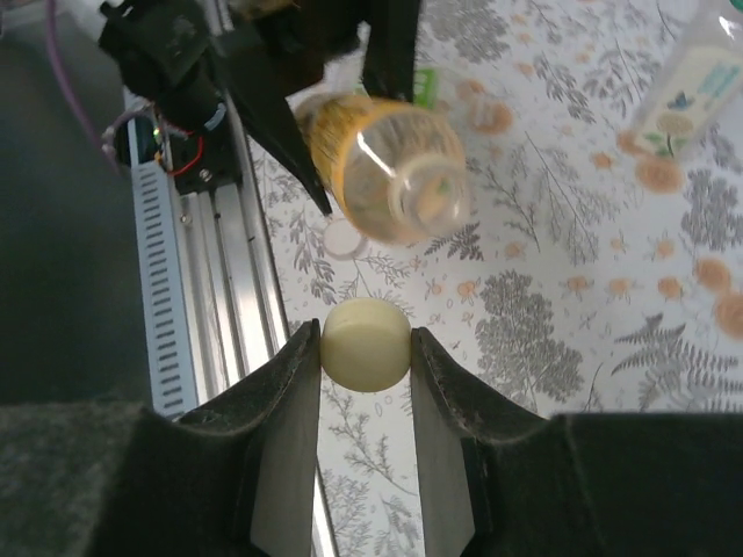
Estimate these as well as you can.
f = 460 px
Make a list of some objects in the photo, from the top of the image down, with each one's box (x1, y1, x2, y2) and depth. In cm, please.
1. clear plastic bottle: [629, 0, 743, 158], 34.7 cm
2. green object: [355, 67, 439, 109], 43.5 cm
3. clear plastic bottle: [296, 94, 471, 244], 18.4 cm
4. white round disc: [323, 218, 367, 261], 43.3 cm

